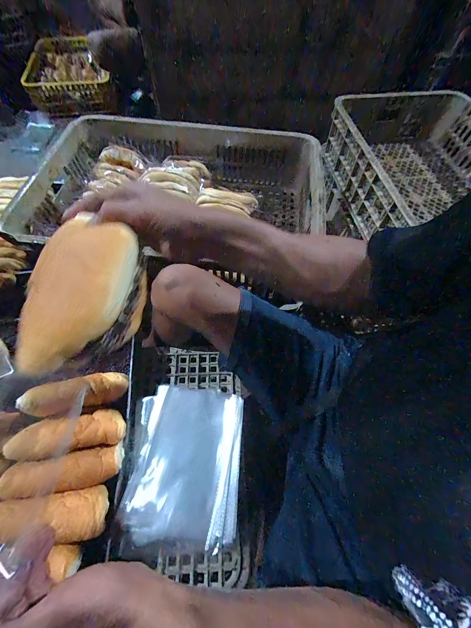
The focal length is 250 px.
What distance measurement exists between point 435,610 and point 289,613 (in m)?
0.102

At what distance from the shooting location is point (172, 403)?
0.461 meters

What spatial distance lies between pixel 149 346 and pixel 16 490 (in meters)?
0.304

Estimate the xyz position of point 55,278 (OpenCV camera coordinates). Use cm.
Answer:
(-12.6, -2.5, 17.7)

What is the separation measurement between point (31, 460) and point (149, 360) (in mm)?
253

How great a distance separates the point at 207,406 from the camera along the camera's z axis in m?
0.466

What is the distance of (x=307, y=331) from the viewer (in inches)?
14.82

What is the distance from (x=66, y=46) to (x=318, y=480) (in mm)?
2468

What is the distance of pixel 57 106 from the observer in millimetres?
1328

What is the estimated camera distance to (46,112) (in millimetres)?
1330

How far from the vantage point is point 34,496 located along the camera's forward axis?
34.2 cm

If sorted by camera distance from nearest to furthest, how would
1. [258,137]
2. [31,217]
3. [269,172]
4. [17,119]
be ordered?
[31,217] < [258,137] < [269,172] < [17,119]

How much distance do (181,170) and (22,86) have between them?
1.369 metres

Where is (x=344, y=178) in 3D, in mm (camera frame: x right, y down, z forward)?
(318, -396, 736)

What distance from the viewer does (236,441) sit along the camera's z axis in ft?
1.438

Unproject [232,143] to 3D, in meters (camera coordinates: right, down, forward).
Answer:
(-0.008, -0.441, 0.651)

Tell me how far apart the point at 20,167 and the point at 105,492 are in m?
1.779

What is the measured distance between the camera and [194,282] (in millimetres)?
383

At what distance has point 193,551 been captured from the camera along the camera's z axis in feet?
1.238

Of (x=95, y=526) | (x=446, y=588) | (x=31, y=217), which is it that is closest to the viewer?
(x=446, y=588)

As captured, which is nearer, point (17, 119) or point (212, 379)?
point (212, 379)

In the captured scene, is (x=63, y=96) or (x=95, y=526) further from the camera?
(x=63, y=96)

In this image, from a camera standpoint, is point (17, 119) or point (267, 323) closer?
point (267, 323)
